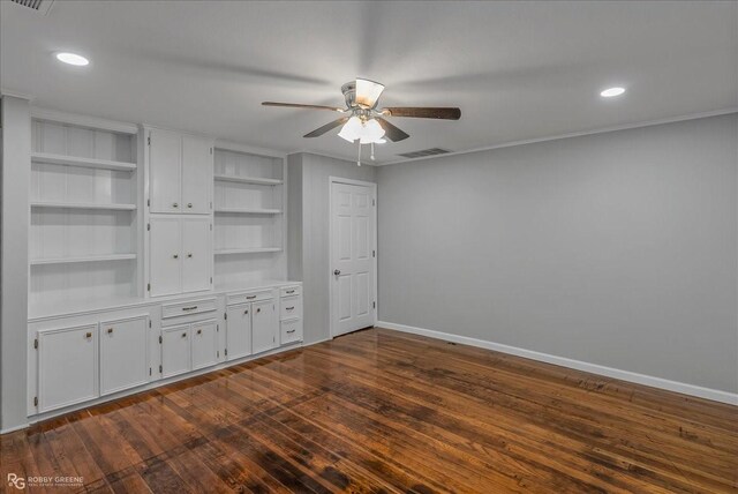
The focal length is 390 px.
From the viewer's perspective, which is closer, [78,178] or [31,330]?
[31,330]

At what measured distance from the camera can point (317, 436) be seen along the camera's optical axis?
2809 millimetres

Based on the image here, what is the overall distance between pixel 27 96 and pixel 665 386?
6030mm

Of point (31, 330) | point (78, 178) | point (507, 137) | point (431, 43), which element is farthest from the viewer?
point (507, 137)

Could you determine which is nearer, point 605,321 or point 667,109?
point 667,109

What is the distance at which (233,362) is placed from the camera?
4.40 m

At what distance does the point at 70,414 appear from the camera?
10.5 ft

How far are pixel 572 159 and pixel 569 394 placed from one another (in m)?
2.43

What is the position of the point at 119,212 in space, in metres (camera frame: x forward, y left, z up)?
(3.96, 2.55, 0.35)

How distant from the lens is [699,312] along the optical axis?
3541mm

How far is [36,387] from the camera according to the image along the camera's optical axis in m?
3.04

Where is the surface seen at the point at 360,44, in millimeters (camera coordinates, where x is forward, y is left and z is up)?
(2209, 49, 1153)

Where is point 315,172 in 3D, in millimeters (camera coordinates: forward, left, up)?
(5188, 718, 995)

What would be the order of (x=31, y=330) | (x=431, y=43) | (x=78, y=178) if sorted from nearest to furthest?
1. (x=431, y=43)
2. (x=31, y=330)
3. (x=78, y=178)

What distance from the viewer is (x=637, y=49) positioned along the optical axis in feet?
7.46

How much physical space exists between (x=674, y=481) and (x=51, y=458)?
3925mm

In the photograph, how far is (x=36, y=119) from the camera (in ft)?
11.0

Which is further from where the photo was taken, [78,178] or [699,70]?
[78,178]

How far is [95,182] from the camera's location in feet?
12.4

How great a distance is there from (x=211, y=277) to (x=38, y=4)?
2.93m

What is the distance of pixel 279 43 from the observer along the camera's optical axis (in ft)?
7.23

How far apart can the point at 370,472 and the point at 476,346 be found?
2.99m

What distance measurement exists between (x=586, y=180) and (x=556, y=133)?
0.60 metres
